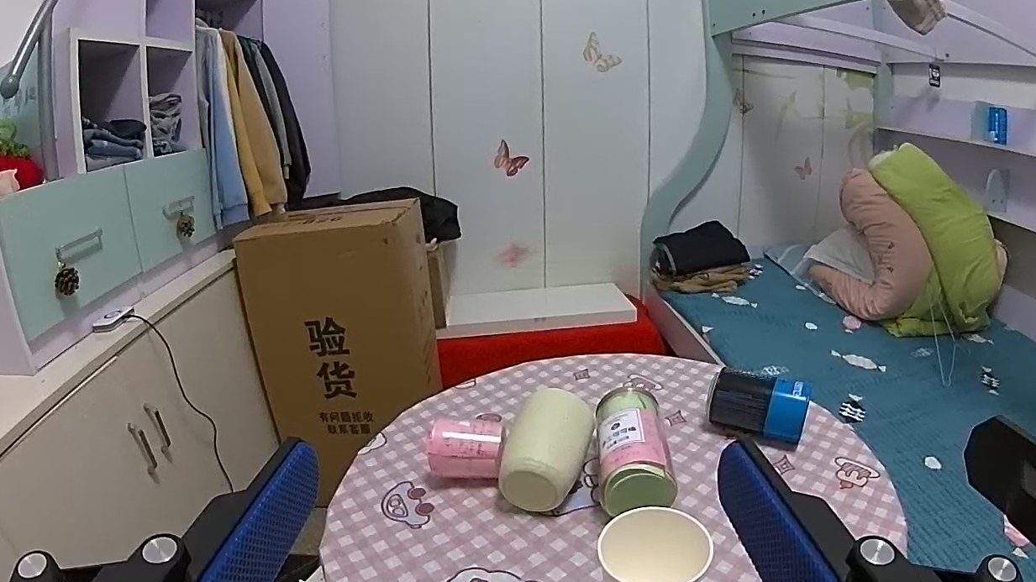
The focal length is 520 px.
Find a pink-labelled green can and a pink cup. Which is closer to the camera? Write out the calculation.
Pink-labelled green can: at (633, 459), depth ≈ 41.5 cm
Pink cup: at (464, 448), depth ≈ 47.6 cm
Depths: 41.5 < 47.6
Answer: pink-labelled green can
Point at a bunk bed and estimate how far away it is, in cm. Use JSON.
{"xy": [896, 346], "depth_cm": 124.1}
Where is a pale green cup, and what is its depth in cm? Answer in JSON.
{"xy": [548, 459], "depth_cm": 43.1}
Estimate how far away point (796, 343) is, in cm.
133.2
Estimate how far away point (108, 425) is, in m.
0.644
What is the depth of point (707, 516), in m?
0.420
